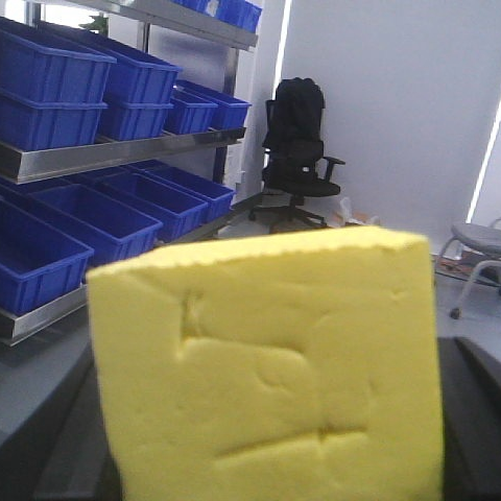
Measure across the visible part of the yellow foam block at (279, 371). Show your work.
Actual size: about 5.1 cm
Edges: (99, 384), (437, 361)
Size in the image = sqrt((437 - 99)^2 + (384 - 361)^2) = 339 px
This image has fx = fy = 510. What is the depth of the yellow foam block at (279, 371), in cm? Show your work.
Depth = focal length * actual size / size in the image = 510 * 5.1 / 339 = 7.7 cm
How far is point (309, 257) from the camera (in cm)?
7.5
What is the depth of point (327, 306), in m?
0.077
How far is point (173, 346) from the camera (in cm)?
7.6
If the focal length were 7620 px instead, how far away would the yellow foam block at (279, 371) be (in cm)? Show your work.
Depth = focal length * actual size / size in the image = 7620 * 5.1 / 339 = 114.6 cm
